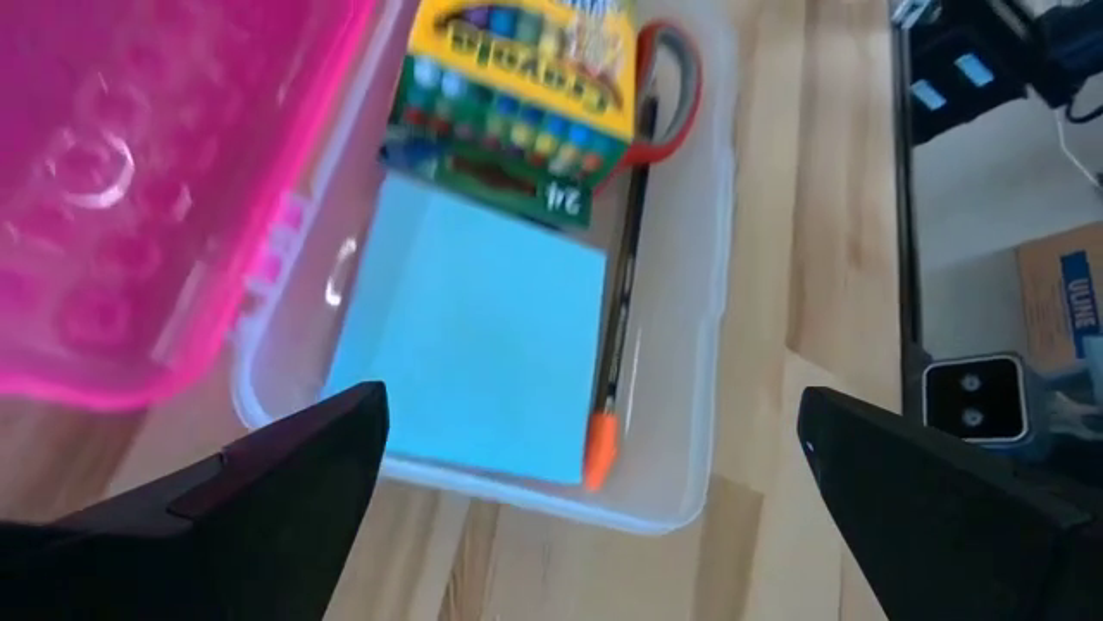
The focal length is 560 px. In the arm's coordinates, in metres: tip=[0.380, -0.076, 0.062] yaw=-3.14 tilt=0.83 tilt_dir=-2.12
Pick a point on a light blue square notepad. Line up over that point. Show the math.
Light blue square notepad: at (473, 319)
Spot straight below the gripper: (487, 443)
Error right in the image ~ -0.007 m
Error up in the image ~ 0.035 m
Image right, in the arm's axes = (cos(yaw), sin(yaw)) = (cos(-3.14), sin(-3.14)) = (-1.000, -0.002)
Image up, in the arm's axes = (-sin(yaw), cos(yaw)) = (0.002, -1.000)
Move = error right * image right + error up * image up = -0.007 * (-1.000, -0.002) + 0.035 * (0.002, -1.000) = (0.007, -0.035) m
New position = tip + move = (0.380, -0.076) + (0.007, -0.035) = (0.387, -0.111) m
Distance to move = sqrt(0.007**2 + (-0.035)**2) = 0.036 m
Already lined up (within 0.02 m)? 0.036 >= 0.02, so no
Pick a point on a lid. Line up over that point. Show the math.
Lid: at (166, 104)
Spot straight below the gripper: (487, 443)
Error right in the image ~ -0.095 m
Error up in the image ~ 0.086 m
Image right, in the arm's axes = (cos(yaw), sin(yaw)) = (cos(-3.14), sin(-3.14)) = (-1.000, -0.002)
Image up, in the arm's axes = (-sin(yaw), cos(yaw)) = (0.002, -1.000)
Move = error right * image right + error up * image up = -0.095 * (-1.000, -0.002) + 0.086 * (0.002, -1.000) = (0.095, -0.086) m
New position = tip + move = (0.380, -0.076) + (0.095, -0.086) = (0.475, -0.162) m
Distance to move = sqrt(0.095**2 + (-0.086)**2) = 0.128 m
Already lined up (within 0.02 m)? 0.128 >= 0.02, so no
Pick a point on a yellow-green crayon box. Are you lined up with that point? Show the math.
Yellow-green crayon box: at (510, 130)
Spot straight below the gripper: (487, 443)
Error right in the image ~ -0.004 m
Error up in the image ~ 0.093 m
Image right, in the arm's axes = (cos(yaw), sin(yaw)) = (cos(-3.14), sin(-3.14)) = (-1.000, -0.002)
Image up, in the arm's axes = (-sin(yaw), cos(yaw)) = (0.002, -1.000)
Move = error right * image right + error up * image up = -0.004 * (-1.000, -0.002) + 0.093 * (0.002, -1.000) = (0.004, -0.093) m
New position = tip + move = (0.380, -0.076) + (0.004, -0.093) = (0.384, -0.169) m
Distance to move = sqrt(0.004**2 + (-0.093)**2) = 0.093 m
Lined up (within 0.02 m)? 0.093 >= 0.02, so no
